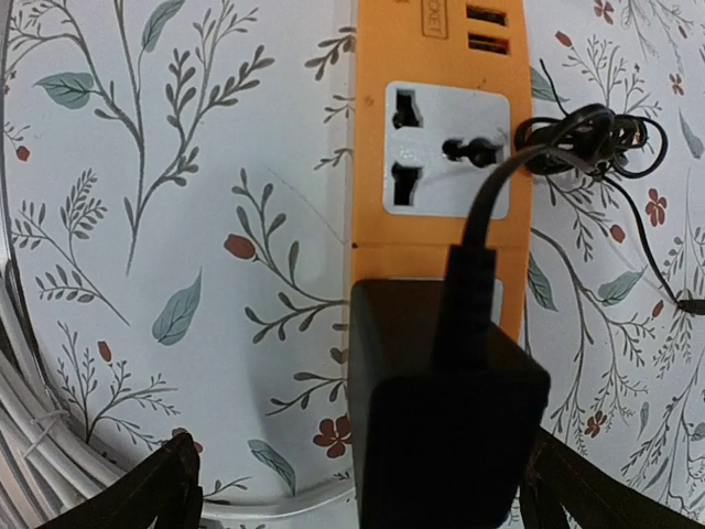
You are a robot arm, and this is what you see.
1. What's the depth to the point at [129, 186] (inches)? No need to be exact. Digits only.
4
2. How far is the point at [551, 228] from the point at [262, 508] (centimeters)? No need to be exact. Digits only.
16
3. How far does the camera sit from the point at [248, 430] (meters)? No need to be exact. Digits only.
0.13
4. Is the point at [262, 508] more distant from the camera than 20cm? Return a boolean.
False
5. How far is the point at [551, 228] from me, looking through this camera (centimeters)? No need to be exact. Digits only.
13
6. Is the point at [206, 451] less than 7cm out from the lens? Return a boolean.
False
